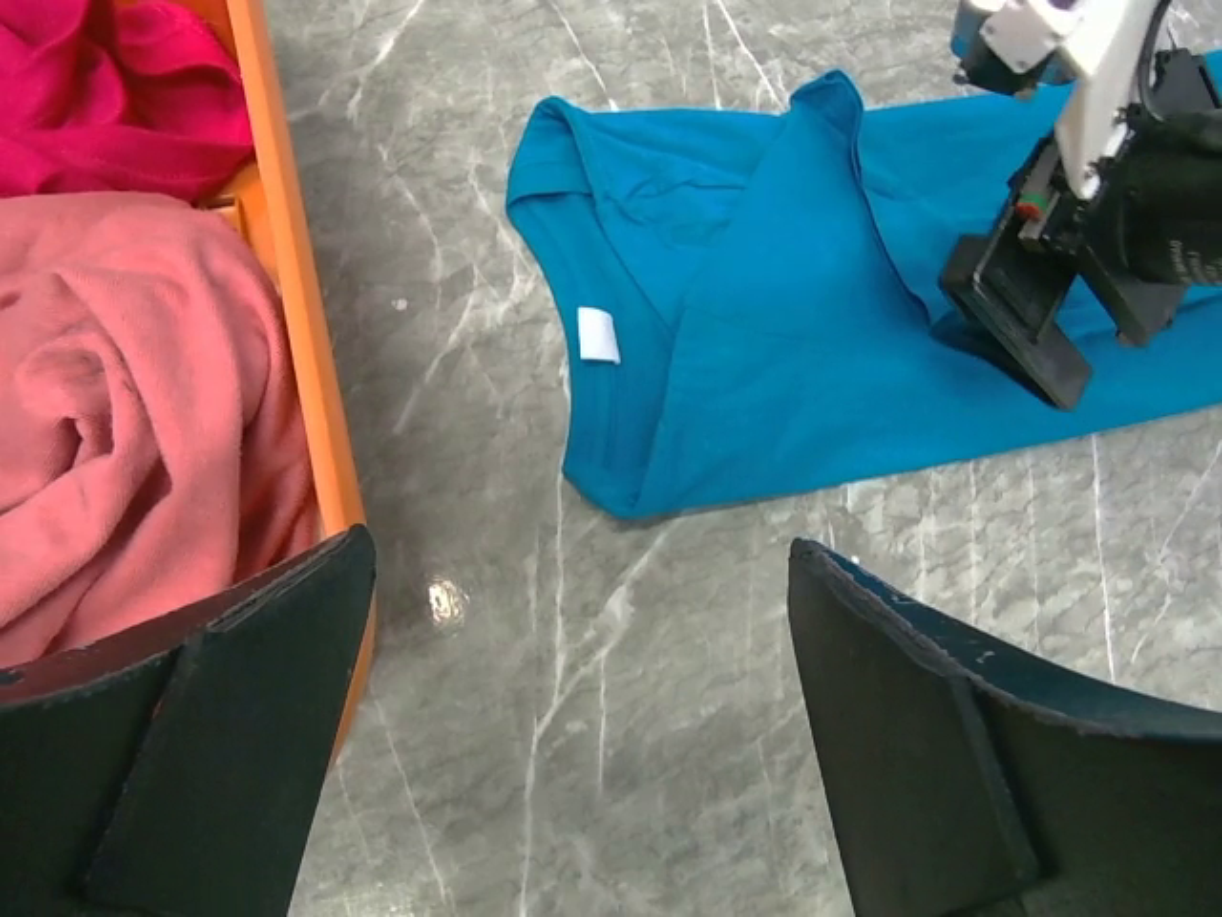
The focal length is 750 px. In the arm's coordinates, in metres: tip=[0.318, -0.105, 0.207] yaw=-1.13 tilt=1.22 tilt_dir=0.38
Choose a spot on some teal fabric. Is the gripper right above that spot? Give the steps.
Teal fabric: at (760, 253)
Going straight down, the gripper lands at: (520, 643)
Gap right in the image ≈ 0.116 m
Gap up in the image ≈ 0.205 m
Image right, in the arm's axes = (cos(yaw), sin(yaw)) = (cos(-1.13), sin(-1.13)) = (0.427, -0.904)
Image up, in the arm's axes = (-sin(yaw), cos(yaw)) = (0.904, 0.427)
Move = gap right · image right + gap up · image up = 0.116 · (0.427, -0.904) + 0.205 · (0.904, 0.427) = (0.235, -0.017) m
New position = tip + move = (0.318, -0.105) + (0.235, -0.017) = (0.553, -0.122) m
Length of the move = √(0.235² + (-0.017)²) = 0.236 m
Lined up (within 0.02 m)? 0.236 ≥ 0.02, so no
